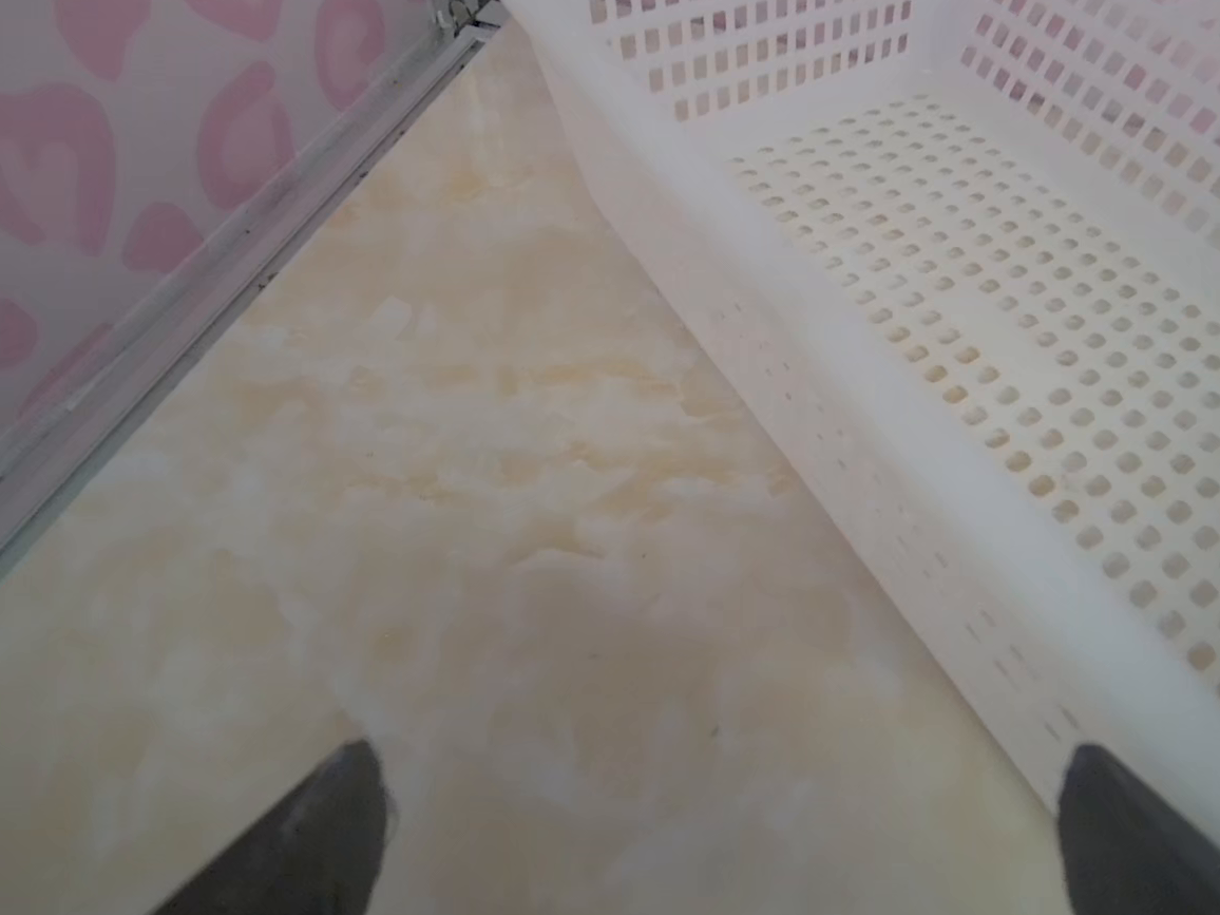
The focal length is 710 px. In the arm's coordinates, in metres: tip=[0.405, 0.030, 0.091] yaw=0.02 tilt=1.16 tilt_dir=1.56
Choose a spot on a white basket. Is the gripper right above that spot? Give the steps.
White basket: at (1207, 279)
Going straight down, the gripper lands at: (674, 882)
Error right in the image ≈ 0.201 m
Error up in the image ≈ 0.181 m
Image right, in the arm's axes = (cos(yaw), sin(yaw)) = (cos(0.02), sin(0.02)) = (1.000, 0.020)
Image up, in the arm's axes = (-sin(yaw), cos(yaw)) = (-0.020, 1.000)
Move = error right × image right + error up × image up = 0.201 × (1.000, 0.020) + 0.181 × (-0.020, 1.000) = (0.197, 0.185) m
New position = tip + move = (0.405, 0.030) + (0.197, 0.185) = (0.602, 0.215) m
Length of the move = √(0.197² + 0.185²) = 0.270 m
Lined up (within 0.02 m)? 0.270 ≥ 0.02, so no
